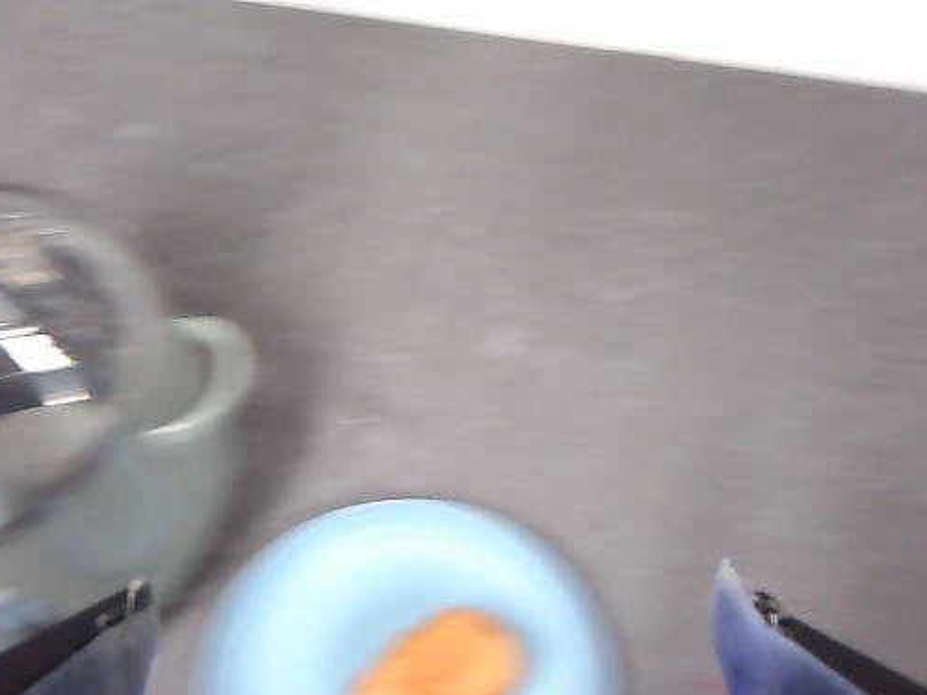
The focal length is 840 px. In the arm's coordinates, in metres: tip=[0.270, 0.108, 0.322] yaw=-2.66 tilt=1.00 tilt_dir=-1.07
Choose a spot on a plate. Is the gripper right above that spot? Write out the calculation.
Plate: at (275, 643)
Where the gripper would land: below the picture
Error right in the picture: about -0.091 m
Error up in the picture: about 0.117 m
Picture right, in the arm's axes = (cos(yaw), sin(yaw)) = (cos(-2.66), sin(-2.66)) = (-0.886, -0.463)
Picture up, in the arm's axes = (-sin(yaw), cos(yaw)) = (0.463, -0.886)
Move = error right * picture right + error up * picture up = -0.091 * (-0.886, -0.463) + 0.117 * (0.463, -0.886) = (0.135, -0.062) m
Target = tip + move = (0.270, 0.108) + (0.135, -0.062) = (0.405, 0.046) m
Length of the move = sqrt(0.135^2 + (-0.062)^2) = 0.149 m
Lined up (within 0.02 m)? 0.149 >= 0.02, so no
